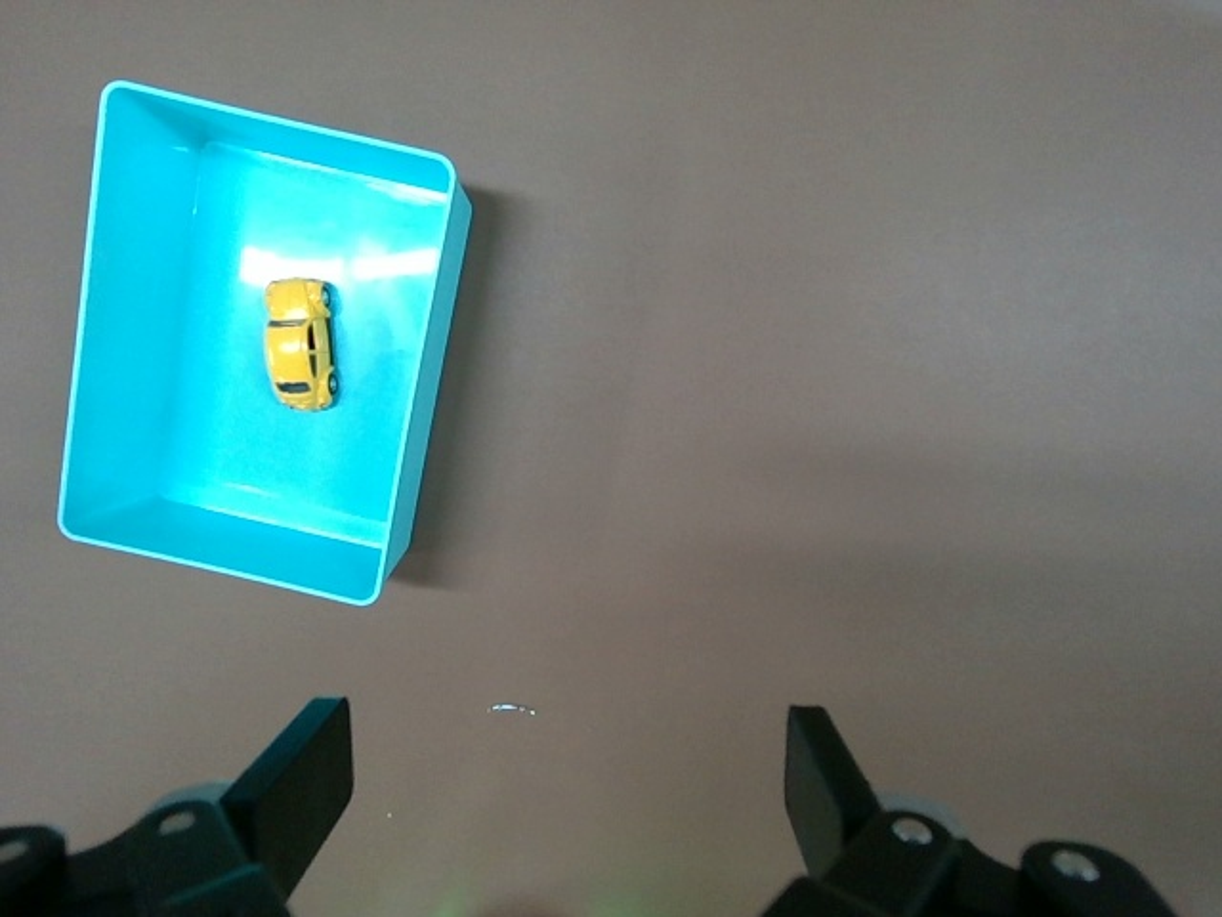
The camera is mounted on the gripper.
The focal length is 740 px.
Question: distance camera the yellow beetle car
I need it in centimetres. Answer in a sentence.
Answer: The distance between the lens and the yellow beetle car is 57.3 centimeters.

Question: what length is the yellow beetle car
I need it in centimetres. Answer in a sentence.
Answer: The length of the yellow beetle car is about 10.2 centimeters.

